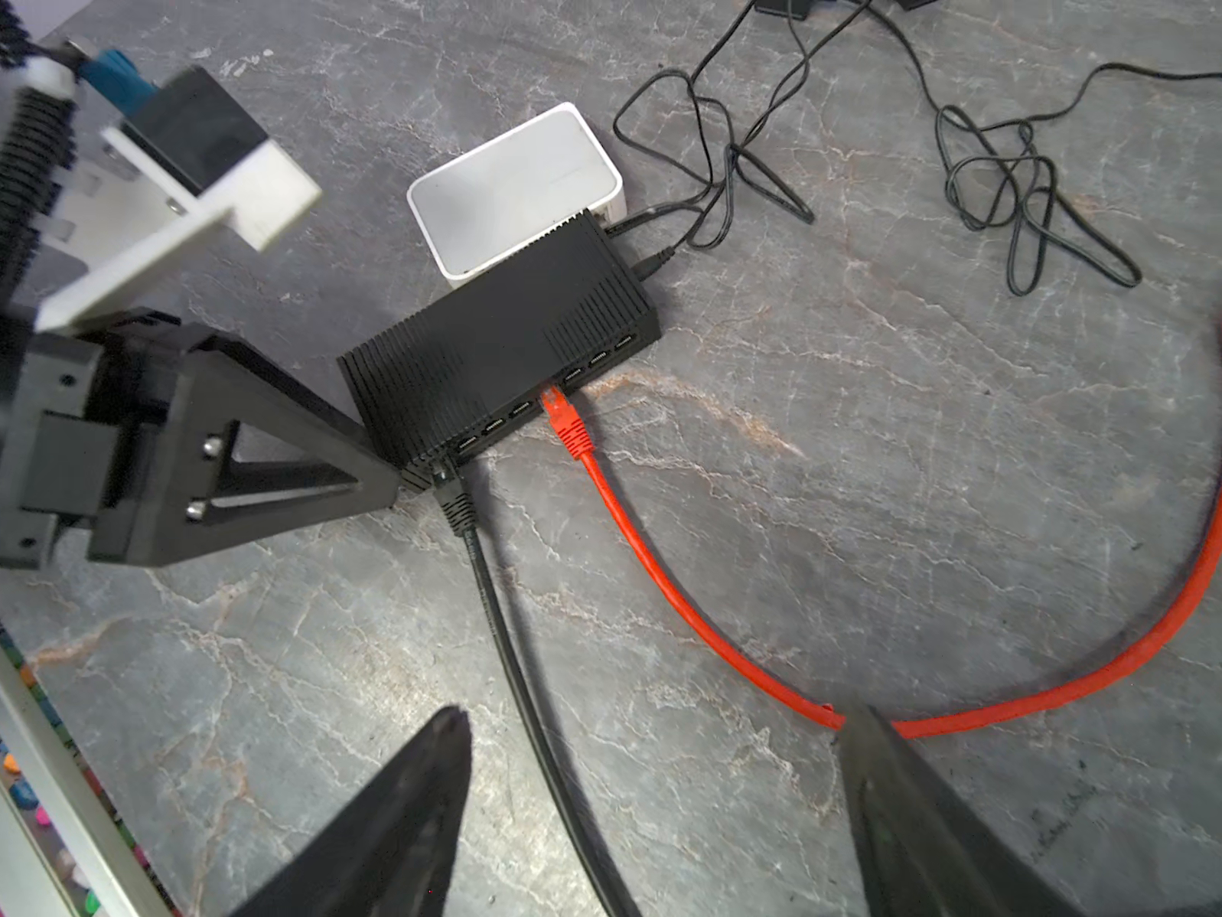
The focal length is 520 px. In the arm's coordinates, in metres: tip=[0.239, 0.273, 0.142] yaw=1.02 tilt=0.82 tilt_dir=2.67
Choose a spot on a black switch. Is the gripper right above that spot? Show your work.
Black switch: pixel (500, 358)
Spot straight below the gripper: (675, 683)
Error right in the image ≈ -0.077 m
Error up in the image ≈ 0.131 m
Image right, in the arm's axes = (cos(yaw), sin(yaw)) = (cos(1.02), sin(1.02)) = (0.523, 0.852)
Image up, in the arm's axes = (-sin(yaw), cos(yaw)) = (-0.852, 0.523)
Move = error right × image right + error up × image up = -0.077 × (0.523, 0.852) + 0.131 × (-0.852, 0.523) = (-0.152, 0.003) m
Target = tip + move = (0.239, 0.273) + (-0.152, 0.003) = (0.087, 0.276) m
Distance to move = √((-0.152)² + 0.003²) = 0.152 m
Lined up (within 0.02 m)? 0.152 ≥ 0.02, so no
